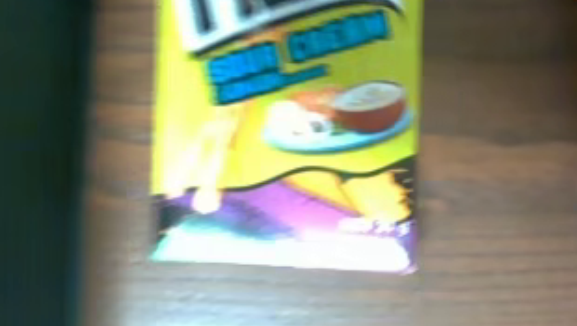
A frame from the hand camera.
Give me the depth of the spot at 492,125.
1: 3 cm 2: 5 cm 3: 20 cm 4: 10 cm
3

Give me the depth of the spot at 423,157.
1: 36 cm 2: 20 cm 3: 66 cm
2

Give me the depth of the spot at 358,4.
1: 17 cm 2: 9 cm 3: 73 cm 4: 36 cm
1

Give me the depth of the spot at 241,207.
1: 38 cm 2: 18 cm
2

